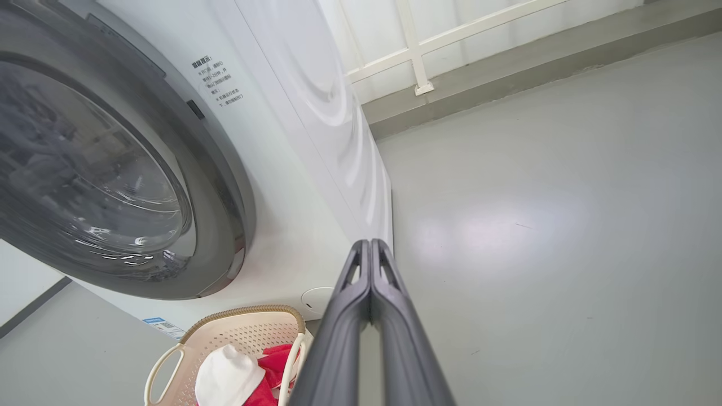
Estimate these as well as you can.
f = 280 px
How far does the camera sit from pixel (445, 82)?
approx. 1.106 meters

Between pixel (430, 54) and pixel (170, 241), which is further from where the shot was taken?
pixel (430, 54)

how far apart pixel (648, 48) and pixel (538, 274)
approx. 0.964 meters

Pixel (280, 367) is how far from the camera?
approx. 0.410 meters

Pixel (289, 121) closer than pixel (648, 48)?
yes

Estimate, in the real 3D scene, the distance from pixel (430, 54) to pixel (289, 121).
approx. 1.041 meters

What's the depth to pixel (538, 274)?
approx. 0.473 meters

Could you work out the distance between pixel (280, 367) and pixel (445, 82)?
approx. 1.108 meters

